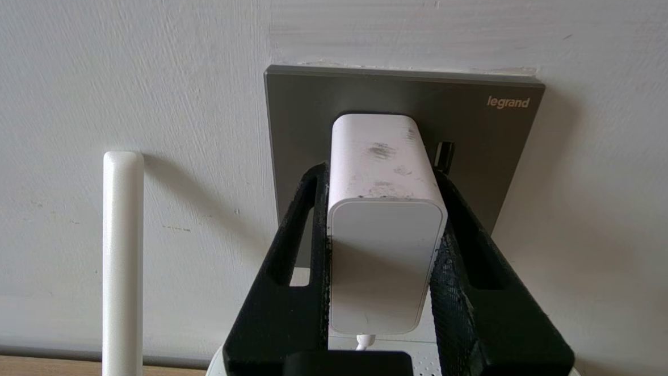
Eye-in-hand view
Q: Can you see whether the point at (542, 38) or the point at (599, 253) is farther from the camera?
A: the point at (599, 253)
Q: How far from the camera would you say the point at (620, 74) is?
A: 11.4 centimeters
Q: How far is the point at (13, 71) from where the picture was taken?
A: 13.7 centimeters
